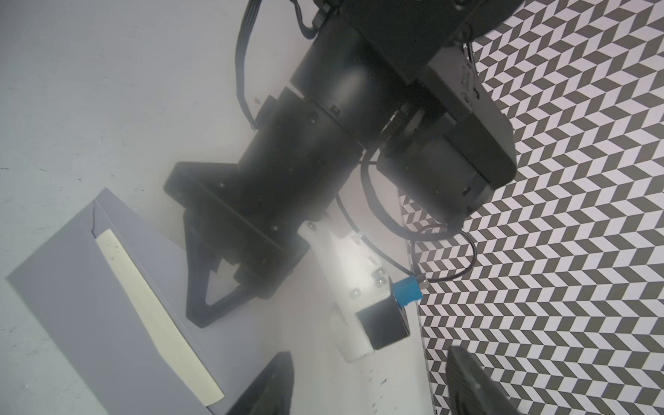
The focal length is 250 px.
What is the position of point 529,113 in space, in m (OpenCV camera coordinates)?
(0.375, -0.166, 0.467)

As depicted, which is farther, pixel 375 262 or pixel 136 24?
pixel 136 24

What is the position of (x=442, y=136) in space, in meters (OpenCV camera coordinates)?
(0.062, -0.037, 0.139)

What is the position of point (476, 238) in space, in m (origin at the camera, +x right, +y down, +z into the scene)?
(0.315, 0.063, 0.538)

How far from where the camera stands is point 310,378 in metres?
0.410

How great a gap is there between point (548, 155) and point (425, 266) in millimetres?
332

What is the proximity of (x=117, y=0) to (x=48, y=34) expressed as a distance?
0.299 feet

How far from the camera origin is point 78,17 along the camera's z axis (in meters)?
0.287

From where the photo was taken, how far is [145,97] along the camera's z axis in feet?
1.038

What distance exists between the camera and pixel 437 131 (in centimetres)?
13.6

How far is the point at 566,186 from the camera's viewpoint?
42.6 cm

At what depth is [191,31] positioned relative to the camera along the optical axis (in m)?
0.379

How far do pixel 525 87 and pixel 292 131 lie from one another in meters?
0.547

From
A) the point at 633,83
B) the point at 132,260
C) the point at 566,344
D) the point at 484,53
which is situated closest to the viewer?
the point at 132,260

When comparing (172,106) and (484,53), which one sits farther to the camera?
(484,53)

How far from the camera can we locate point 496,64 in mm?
510

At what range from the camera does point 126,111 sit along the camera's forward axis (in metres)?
0.300

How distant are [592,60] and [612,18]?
0.187ft

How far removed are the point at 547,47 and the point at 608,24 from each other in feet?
0.251

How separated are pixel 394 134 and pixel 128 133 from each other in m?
0.310

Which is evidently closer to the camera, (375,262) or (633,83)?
(375,262)

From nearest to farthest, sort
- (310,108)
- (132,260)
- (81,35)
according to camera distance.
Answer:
(310,108) → (132,260) → (81,35)

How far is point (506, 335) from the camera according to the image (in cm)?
49.7
